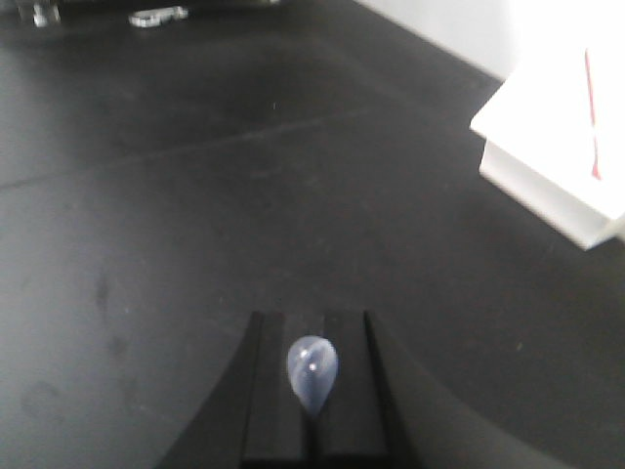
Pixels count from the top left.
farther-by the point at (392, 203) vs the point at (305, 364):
37.3 cm
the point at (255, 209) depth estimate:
43.7 cm
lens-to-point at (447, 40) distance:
76.5 cm
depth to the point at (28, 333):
31.0 cm
